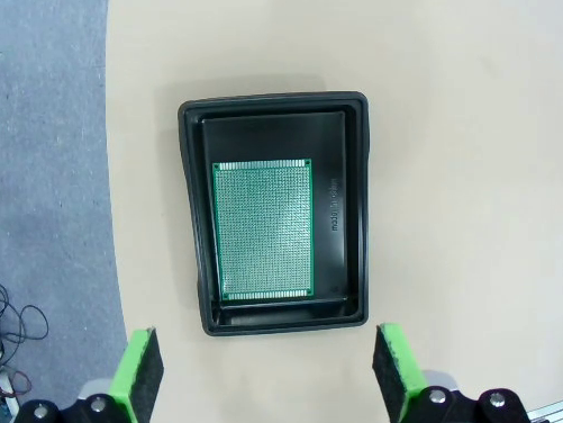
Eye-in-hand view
> Is the board located at [338, 205] less than 0.57 m from the camera?
Yes.
> Length of the straight line joining the point at [541, 387] and the board located at [338, 205]? Answer in a sentence.
The real-world distance between the point at [541, 387] and the board located at [338, 205] is approximately 0.377 m.
> is the point at [429, 218] behind the point at [85, 113] depth-wise
No.
> Report the depth value at the point at [408, 288]. Answer in a sentence.
The z-distance from the camera to the point at [408, 288] is 0.358 m.
> What's the range from the camera to the point at [541, 387]? Answer in a sentence.
The point at [541, 387] is at a depth of 0.409 m.
> Which is closest to the camera between the point at [120, 315] and the point at [119, 183]? Answer in a sentence.
When the point at [120, 315] and the point at [119, 183] are compared by distance to the camera, the closer is the point at [119, 183].
> Tell me the distance from the camera to the point at [111, 330]. Answer in a sentence.
From the lens, the point at [111, 330] is about 1.284 m away.
> how far is it the point at [429, 218] to the point at [85, 113]
Answer in a sentence.
The point at [429, 218] and the point at [85, 113] are 1.099 m apart.
